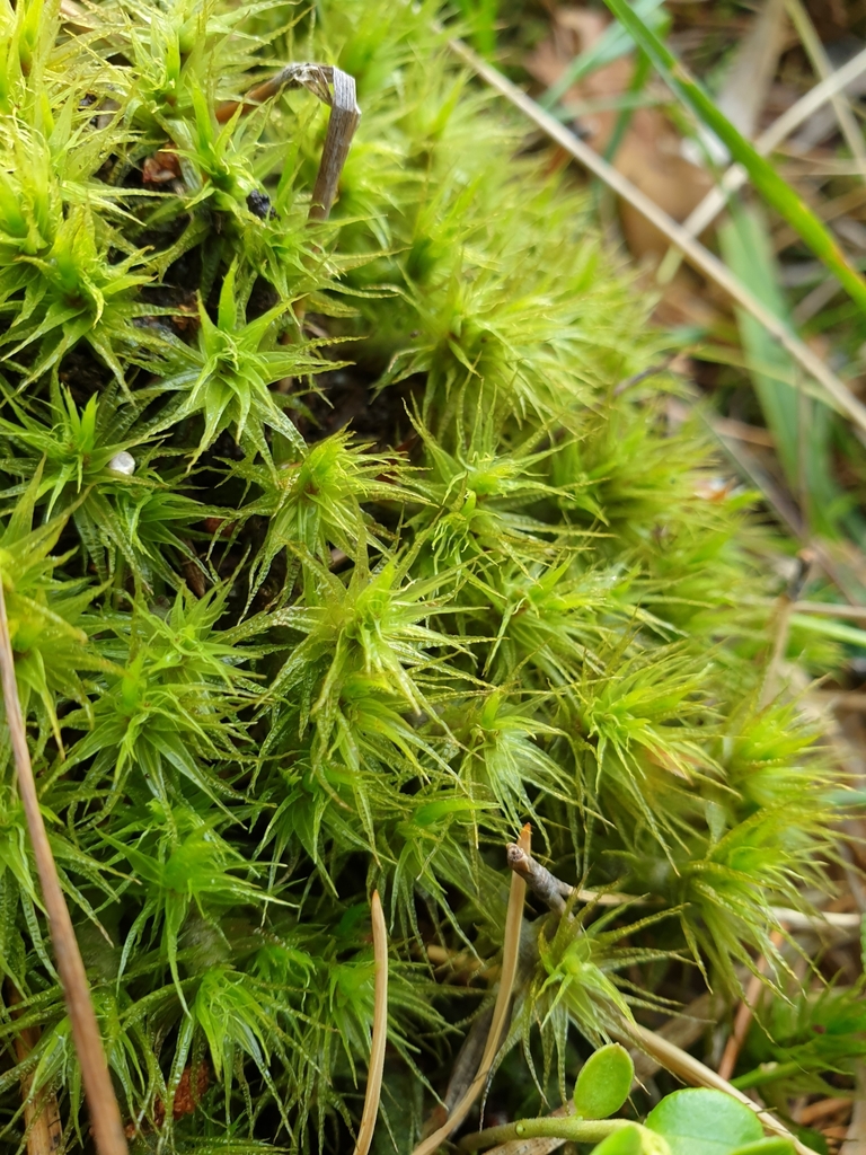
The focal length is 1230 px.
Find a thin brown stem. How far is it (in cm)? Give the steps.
Location: (744, 1014)
Endpoints: (721, 1077), (777, 931)
Size in the image = √((777 - 721)² + (1077 - 931)²) = 156 px
Actual size ≈ 1.4 cm
Distance from the camera = focal length × actual size / size in the image = 1230 × 1.4 / 156 = 11.0 cm
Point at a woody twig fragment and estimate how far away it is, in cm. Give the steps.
Location: (337, 121)
Endpoints: (286, 65), (336, 194)
Size in the image = √((336 - 286)² + (194 - 65)²) = 138 px
Actual size ≈ 1.2 cm
Distance from the camera = focal length × actual size / size in the image = 1230 × 1.2 / 138 = 10.7 cm
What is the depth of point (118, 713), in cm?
9.4
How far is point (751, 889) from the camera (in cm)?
10.4
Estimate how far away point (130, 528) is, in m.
0.096
